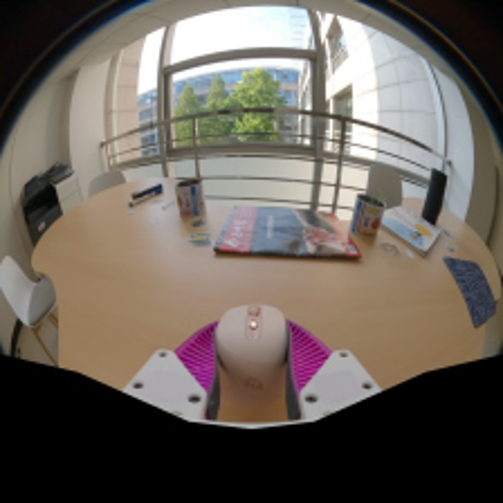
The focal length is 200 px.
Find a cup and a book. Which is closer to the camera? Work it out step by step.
Cup: at (367, 216), depth ≈ 37.2 cm
Book: at (248, 230), depth ≈ 41.3 cm
Depths: 37.2 < 41.3
Closer: cup
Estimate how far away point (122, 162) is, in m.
1.954
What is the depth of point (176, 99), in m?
1.418
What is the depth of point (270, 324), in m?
0.127
